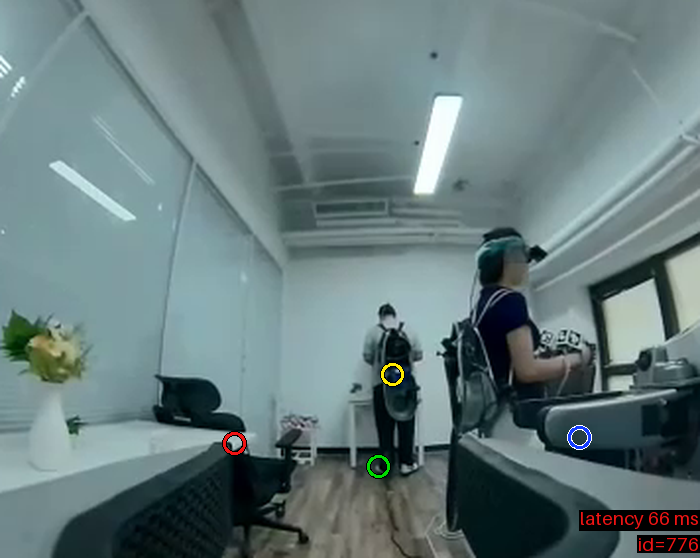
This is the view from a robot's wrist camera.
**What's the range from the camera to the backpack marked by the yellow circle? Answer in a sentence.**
The camera is separated from the backpack marked by the yellow circle by 259.2 cm.

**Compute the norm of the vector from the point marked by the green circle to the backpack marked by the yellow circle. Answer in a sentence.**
The real-world distance between the point marked by the green circle and the backpack marked by the yellow circle is approximately 111.8 cm.

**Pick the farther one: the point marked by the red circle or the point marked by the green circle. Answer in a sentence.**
Comparing how far the point marked by the red circle and the point marked by the green circle are from the camera, the farther is the point marked by the green circle.

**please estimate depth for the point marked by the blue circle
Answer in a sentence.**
The point marked by the blue circle lies at roughly 13.2 cm from the camera.

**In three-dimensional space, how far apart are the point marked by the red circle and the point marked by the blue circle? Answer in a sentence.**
The point marked by the red circle and the point marked by the blue circle are 109.9 cm apart.

